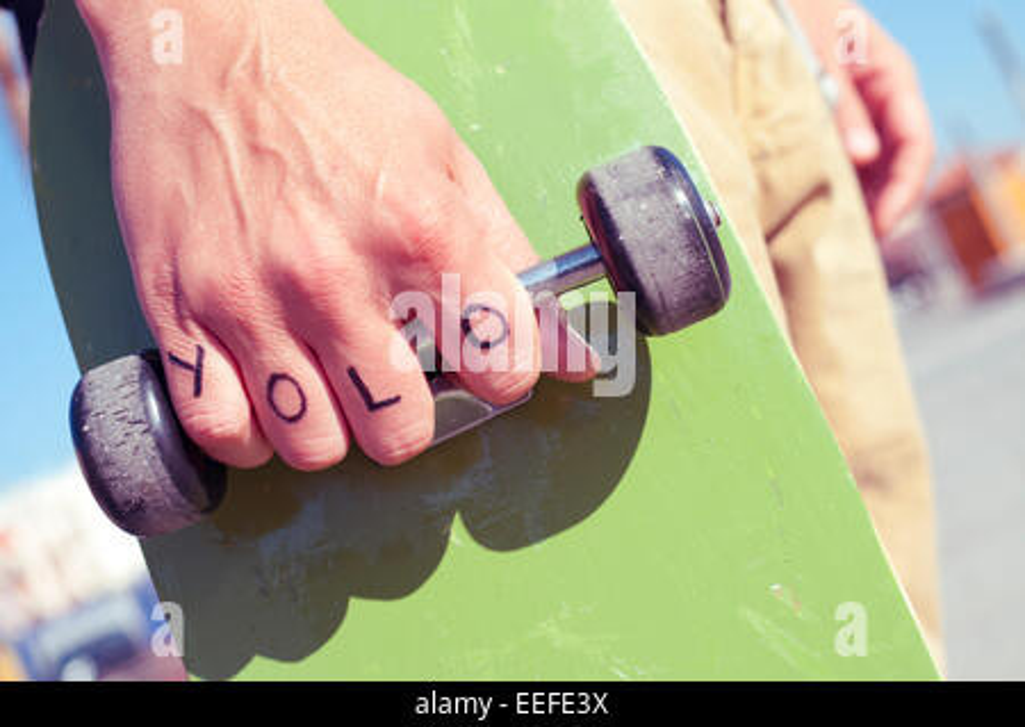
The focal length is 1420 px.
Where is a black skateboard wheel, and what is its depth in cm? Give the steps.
Position in the image: (657, 240)
Edge pixels: (618, 160), (695, 322)
Size in the image = sqrt((695 - 618)^2 + (322 - 160)^2) = 179 px
True size ≈ 5.1 cm
Distance = focal length * true size / size in the image = 1420 * 5.1 / 179 = 40.5 cm
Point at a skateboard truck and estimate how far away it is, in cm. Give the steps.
Position in the image: (618, 249)
Edge pixels: (85, 477), (718, 217)
Size in the image = sqrt((718 - 85)^2 + (477 - 217)^2) = 684 px
True size ≈ 19.9 cm
Distance = focal length * true size / size in the image = 1420 * 19.9 / 684 = 41.3 cm
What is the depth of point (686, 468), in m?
0.450
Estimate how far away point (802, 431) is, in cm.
44.5
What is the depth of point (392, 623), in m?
0.463
